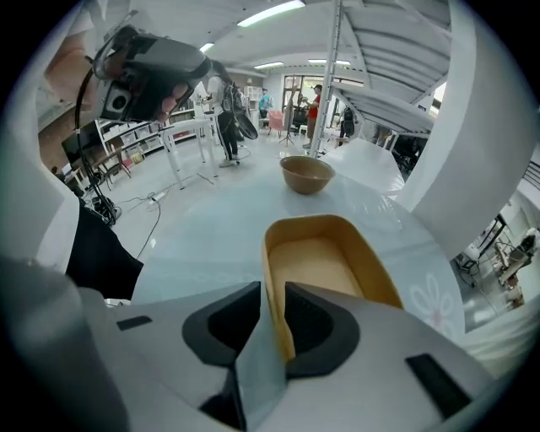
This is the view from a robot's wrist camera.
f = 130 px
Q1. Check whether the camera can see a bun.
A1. Nope

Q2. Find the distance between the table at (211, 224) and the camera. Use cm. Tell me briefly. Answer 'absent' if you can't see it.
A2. It's about 18.5 centimeters away.

